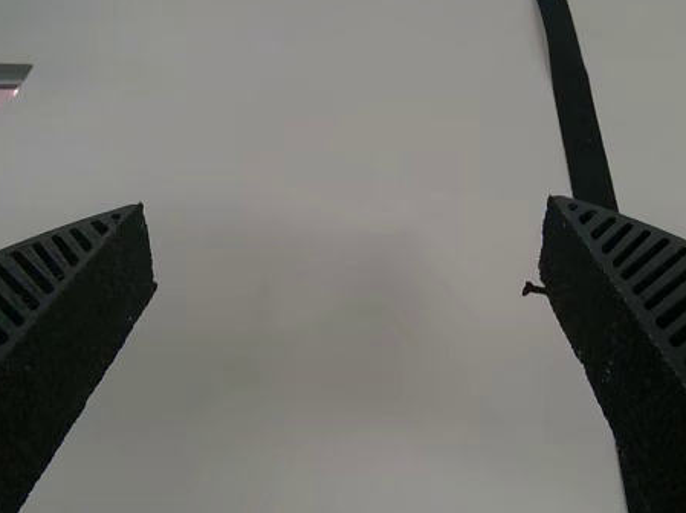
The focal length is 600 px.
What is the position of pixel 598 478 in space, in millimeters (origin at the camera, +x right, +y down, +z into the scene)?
(109, 95, 253)

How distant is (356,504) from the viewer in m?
0.25

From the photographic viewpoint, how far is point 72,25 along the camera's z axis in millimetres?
447

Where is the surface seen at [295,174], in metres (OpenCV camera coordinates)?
(-0.027, -0.048, 0.354)

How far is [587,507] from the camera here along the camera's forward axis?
0.25 metres

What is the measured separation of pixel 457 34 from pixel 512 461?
0.987 ft

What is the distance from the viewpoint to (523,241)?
0.32m

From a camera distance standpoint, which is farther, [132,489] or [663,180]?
[663,180]

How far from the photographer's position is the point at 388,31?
428mm

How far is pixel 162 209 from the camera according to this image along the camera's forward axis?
1.127ft

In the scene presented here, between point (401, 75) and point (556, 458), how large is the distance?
0.26 metres

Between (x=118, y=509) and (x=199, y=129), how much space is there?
0.22 m

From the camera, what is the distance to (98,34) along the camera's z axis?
1.440 feet

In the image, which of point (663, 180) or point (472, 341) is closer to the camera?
point (472, 341)

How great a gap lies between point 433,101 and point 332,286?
153 mm

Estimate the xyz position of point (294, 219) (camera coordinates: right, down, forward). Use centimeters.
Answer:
(-2.7, -2.1, 33.6)

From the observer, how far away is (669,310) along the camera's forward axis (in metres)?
0.08

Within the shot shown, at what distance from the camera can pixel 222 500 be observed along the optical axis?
10.10 inches

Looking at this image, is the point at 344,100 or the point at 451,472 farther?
the point at 344,100

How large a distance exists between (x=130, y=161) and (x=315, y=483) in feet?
0.72

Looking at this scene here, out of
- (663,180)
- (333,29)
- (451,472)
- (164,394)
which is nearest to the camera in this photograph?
(451,472)

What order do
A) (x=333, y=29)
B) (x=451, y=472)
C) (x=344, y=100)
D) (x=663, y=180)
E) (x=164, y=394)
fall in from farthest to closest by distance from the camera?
(x=333, y=29), (x=344, y=100), (x=663, y=180), (x=164, y=394), (x=451, y=472)
